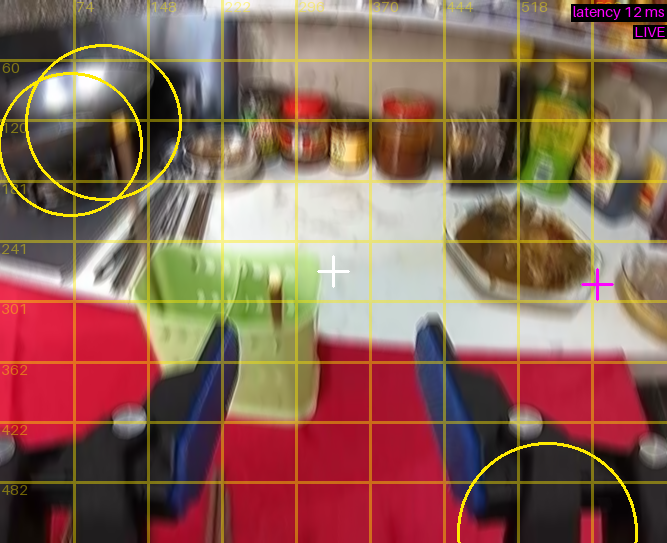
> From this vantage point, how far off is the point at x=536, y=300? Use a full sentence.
Seen from the camera, the point at x=536, y=300 lies at a depth of 53.8 centimeters.
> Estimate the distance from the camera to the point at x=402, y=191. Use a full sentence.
The range from the camera to the point at x=402, y=191 is 72.7 centimeters.
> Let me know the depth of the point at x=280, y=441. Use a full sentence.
The point at x=280, y=441 has a depth from the camera of 38.7 centimeters.
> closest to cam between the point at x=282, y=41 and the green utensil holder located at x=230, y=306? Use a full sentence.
Of the point at x=282, y=41 and the green utensil holder located at x=230, y=306, nearest the camera position is the green utensil holder located at x=230, y=306.
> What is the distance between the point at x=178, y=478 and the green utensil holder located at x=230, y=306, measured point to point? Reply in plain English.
Straight-line distance, the point at x=178, y=478 to the green utensil holder located at x=230, y=306: 33.4 centimeters.
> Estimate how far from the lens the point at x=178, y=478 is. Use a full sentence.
From the viewpoint of this photo, the point at x=178, y=478 is 6.9 centimeters away.
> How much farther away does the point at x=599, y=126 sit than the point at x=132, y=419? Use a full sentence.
How much farther the point at x=599, y=126 is than the point at x=132, y=419 from the camera: 56.3 centimeters.
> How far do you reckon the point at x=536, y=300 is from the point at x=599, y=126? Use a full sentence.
The point at x=599, y=126 lies at a distance from the point at x=536, y=300 of about 34.4 centimeters.
